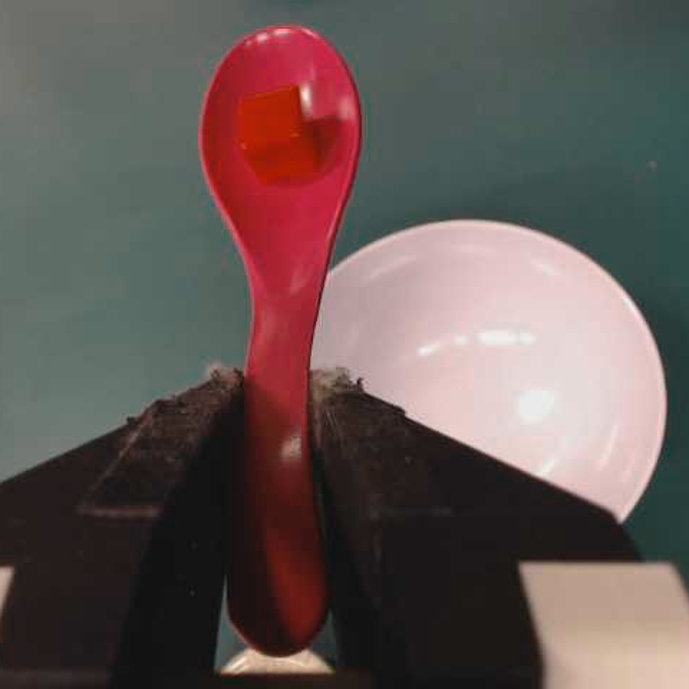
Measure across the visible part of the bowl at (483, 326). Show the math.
Physical size ≈ 14.4 cm
Edges: (344, 260), (665, 417)
Size in the image = √((665 - 344)² + (417 - 260)²) = 357 px
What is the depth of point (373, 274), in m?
0.410
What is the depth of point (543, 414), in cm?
40.4
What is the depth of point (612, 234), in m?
0.441
